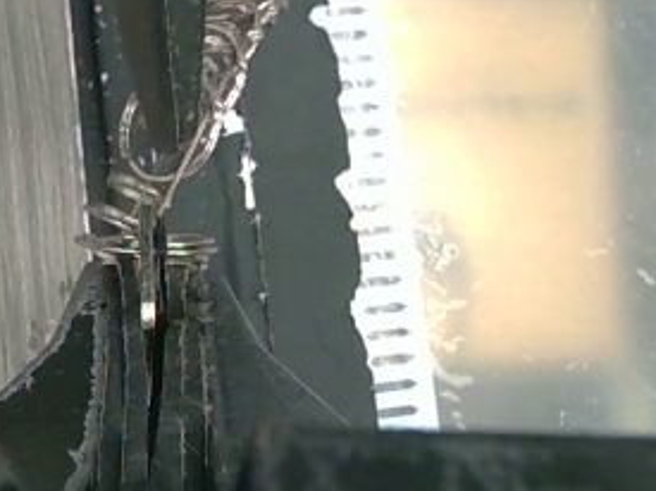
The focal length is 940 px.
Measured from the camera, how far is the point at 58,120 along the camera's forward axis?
38.9 centimetres

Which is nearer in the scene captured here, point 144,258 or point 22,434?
point 22,434

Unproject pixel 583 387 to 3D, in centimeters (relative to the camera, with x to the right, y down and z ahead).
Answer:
(10.8, 6.0, 43.2)

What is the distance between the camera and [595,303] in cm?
43.4

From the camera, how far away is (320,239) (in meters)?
0.409

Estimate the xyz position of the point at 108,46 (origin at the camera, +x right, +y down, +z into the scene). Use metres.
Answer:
(-0.095, -0.087, 0.394)

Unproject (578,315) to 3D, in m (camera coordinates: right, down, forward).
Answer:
(0.107, 0.030, 0.432)

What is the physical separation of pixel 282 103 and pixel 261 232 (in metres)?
0.057

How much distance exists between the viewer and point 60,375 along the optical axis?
0.311ft

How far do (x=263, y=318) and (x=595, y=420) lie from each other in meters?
0.151

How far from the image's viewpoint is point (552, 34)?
1.422ft

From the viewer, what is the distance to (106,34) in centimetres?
39.4

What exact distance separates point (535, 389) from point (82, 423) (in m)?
0.364

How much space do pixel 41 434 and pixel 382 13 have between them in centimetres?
36.2

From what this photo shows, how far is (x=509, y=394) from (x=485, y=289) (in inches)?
1.81

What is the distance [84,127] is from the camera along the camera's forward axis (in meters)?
0.391

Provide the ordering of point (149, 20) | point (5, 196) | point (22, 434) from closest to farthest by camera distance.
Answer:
point (22, 434) < point (149, 20) < point (5, 196)

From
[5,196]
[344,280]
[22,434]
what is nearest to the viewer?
[22,434]

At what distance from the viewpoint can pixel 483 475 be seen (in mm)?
36

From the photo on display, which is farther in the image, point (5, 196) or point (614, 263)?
point (614, 263)

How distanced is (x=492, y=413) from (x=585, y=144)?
4.95 inches

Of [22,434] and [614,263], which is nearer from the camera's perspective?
[22,434]

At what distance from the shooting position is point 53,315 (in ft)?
1.268
